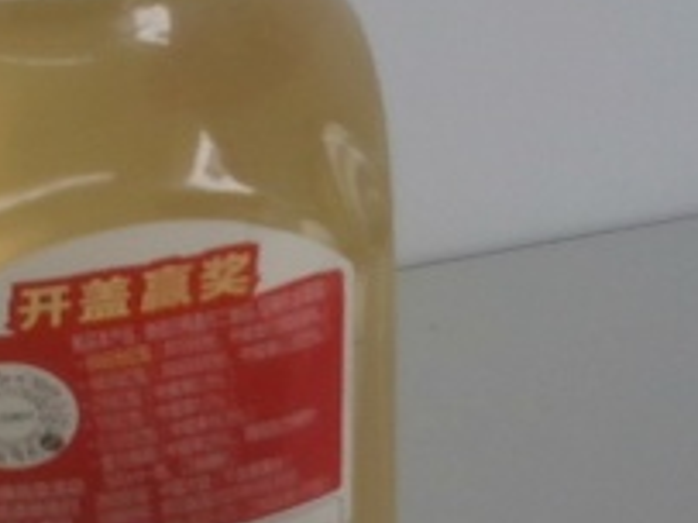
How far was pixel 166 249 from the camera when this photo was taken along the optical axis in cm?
13.9

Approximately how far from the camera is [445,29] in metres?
0.332

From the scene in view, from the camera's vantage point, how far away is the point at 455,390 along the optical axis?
0.323 meters

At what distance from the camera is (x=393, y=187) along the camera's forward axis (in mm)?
343

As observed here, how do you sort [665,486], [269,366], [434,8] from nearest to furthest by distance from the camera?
[269,366] < [665,486] < [434,8]

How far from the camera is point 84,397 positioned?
0.477 feet

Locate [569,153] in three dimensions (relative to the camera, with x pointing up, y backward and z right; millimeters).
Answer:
(25, -357, 50)

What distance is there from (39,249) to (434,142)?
0.713 ft

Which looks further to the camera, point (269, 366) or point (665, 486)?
point (665, 486)

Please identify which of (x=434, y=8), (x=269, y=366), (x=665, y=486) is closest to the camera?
(x=269, y=366)

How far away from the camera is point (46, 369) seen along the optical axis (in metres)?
0.143

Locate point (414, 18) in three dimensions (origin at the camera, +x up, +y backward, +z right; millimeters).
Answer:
(51, -329, 14)

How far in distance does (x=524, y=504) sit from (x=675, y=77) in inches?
4.42

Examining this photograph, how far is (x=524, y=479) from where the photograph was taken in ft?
0.985

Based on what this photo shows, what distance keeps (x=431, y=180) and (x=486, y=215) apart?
0.018 metres

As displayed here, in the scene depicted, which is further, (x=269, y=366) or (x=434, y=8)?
(x=434, y=8)

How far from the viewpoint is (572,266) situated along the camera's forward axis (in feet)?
1.164

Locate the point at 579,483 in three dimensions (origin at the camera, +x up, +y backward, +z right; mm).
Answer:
(-42, -299, 43)

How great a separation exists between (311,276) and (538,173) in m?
0.218

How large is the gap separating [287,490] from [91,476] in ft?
0.068

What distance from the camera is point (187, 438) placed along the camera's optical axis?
0.151 meters

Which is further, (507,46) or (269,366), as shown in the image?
(507,46)
